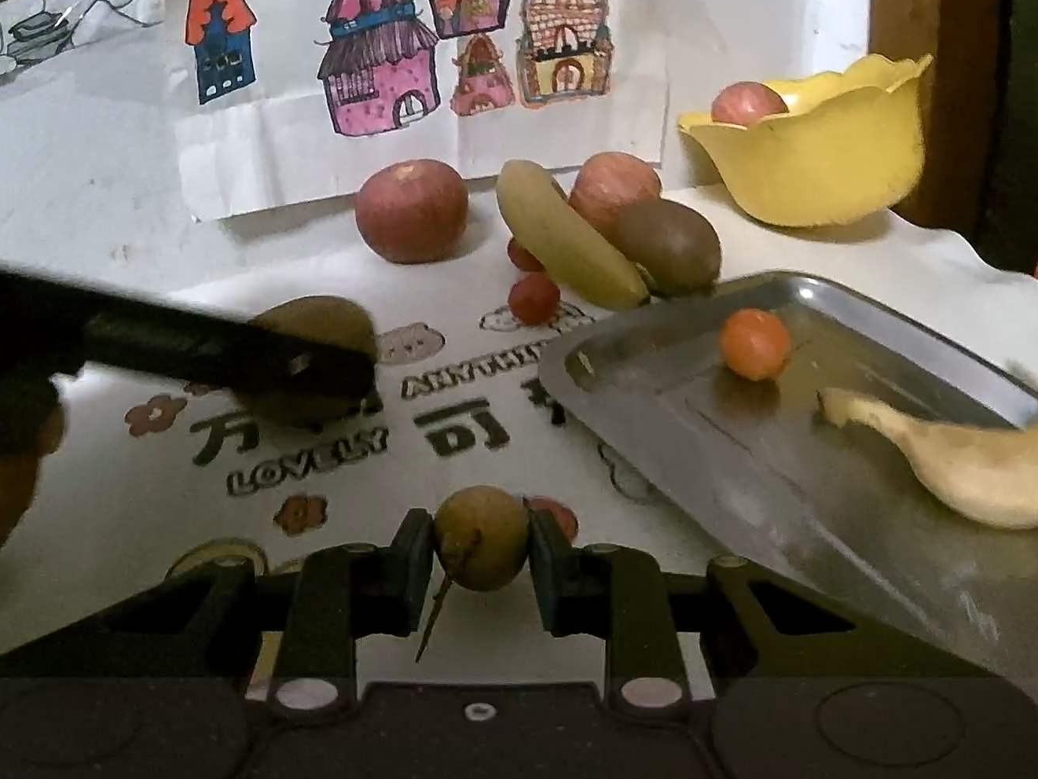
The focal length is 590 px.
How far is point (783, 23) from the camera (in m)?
0.44
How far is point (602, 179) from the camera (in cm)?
32.7
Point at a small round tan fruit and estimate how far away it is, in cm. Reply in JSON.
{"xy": [480, 523], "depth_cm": 12.0}
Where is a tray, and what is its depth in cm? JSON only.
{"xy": [829, 506], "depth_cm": 17.6}
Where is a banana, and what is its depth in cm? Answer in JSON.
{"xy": [572, 251], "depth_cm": 29.2}
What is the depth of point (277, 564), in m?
0.17
